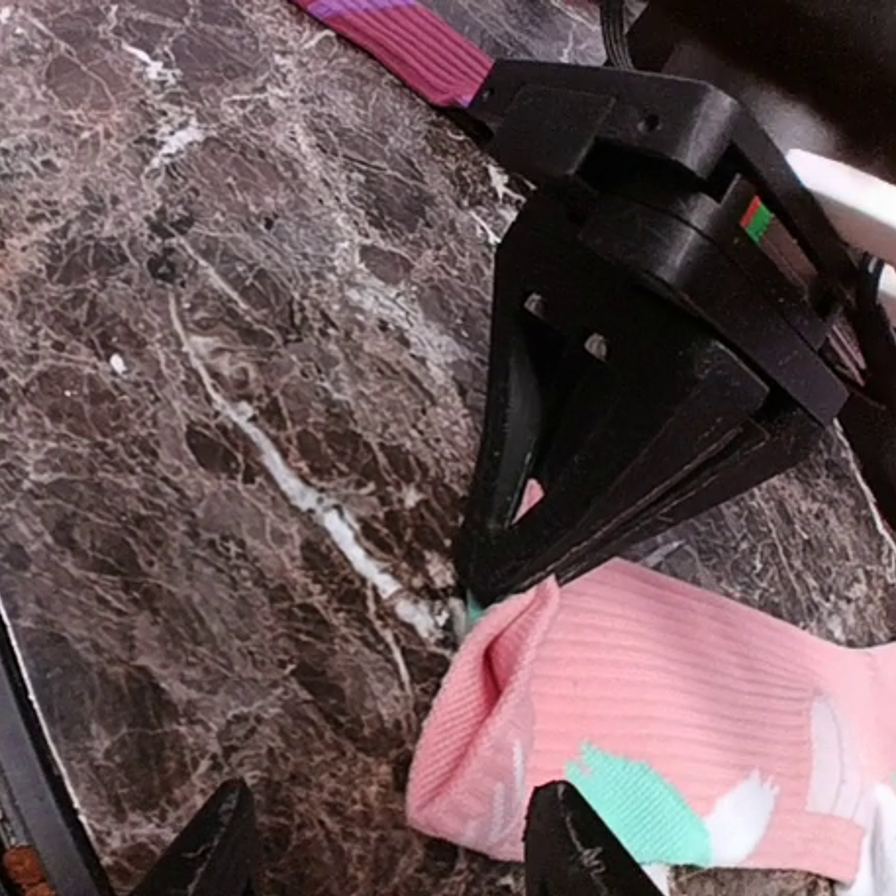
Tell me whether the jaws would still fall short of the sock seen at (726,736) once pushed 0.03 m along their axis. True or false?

True.

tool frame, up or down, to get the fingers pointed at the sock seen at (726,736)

Down.

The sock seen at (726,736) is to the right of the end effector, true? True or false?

True.

